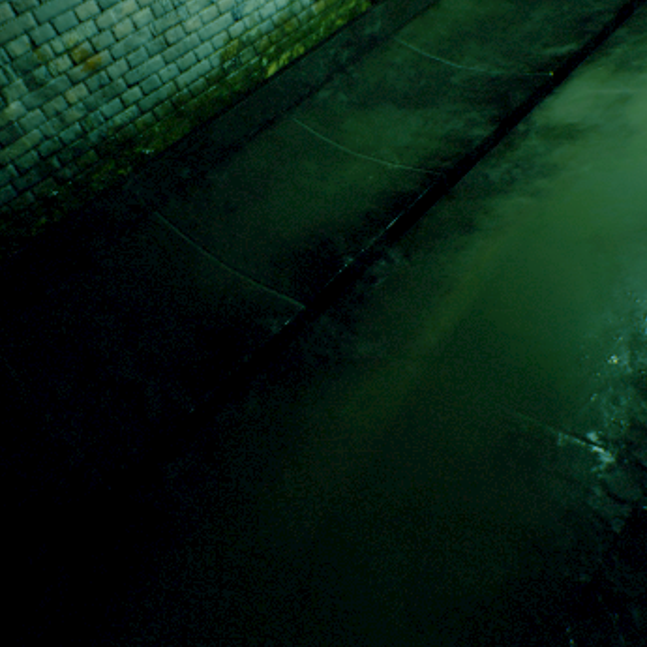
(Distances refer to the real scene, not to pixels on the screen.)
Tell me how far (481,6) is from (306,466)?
4.31 metres

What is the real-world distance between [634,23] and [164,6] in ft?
11.4

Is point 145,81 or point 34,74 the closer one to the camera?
point 34,74

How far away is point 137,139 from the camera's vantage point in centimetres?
370

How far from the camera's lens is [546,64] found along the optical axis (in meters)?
4.22

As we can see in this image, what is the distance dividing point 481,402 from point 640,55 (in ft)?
10.2

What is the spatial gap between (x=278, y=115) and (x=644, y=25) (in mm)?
2769

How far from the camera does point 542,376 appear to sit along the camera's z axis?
2.52 meters

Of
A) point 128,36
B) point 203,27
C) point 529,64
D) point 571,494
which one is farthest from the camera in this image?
point 529,64

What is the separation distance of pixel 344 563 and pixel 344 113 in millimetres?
3128

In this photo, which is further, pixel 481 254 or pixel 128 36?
pixel 128 36

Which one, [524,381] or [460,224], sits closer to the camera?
[524,381]

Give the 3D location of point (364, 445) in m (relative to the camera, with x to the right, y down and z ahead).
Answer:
(0.15, 0.48, 2.54)

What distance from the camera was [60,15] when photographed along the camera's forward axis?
3124 mm

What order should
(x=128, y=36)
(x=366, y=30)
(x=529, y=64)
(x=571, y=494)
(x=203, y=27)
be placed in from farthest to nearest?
(x=366, y=30)
(x=529, y=64)
(x=203, y=27)
(x=128, y=36)
(x=571, y=494)

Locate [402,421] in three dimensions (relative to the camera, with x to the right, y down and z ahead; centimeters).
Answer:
(30, 38, 257)

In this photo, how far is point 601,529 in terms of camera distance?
2053 millimetres

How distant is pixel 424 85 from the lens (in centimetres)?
442

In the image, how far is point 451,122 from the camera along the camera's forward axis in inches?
158

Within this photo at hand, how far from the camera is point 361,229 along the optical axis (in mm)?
3450

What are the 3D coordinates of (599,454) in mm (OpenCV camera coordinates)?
(919, 428, 2227)

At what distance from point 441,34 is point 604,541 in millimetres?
4070

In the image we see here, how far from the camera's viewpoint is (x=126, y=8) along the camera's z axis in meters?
3.37
